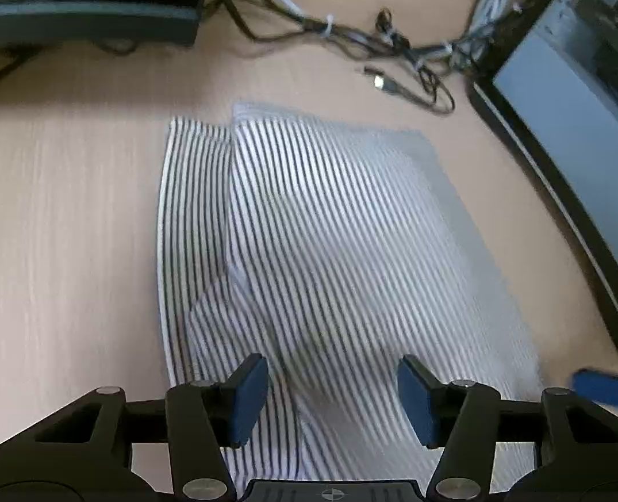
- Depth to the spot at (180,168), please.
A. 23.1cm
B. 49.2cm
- A.
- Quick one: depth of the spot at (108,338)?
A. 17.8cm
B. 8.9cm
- A.
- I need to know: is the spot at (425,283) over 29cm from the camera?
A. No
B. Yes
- A.
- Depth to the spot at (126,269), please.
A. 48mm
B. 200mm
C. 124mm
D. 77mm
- B.
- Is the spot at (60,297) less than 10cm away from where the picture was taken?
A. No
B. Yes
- A.
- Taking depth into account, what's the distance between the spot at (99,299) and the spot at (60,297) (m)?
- 0.020m
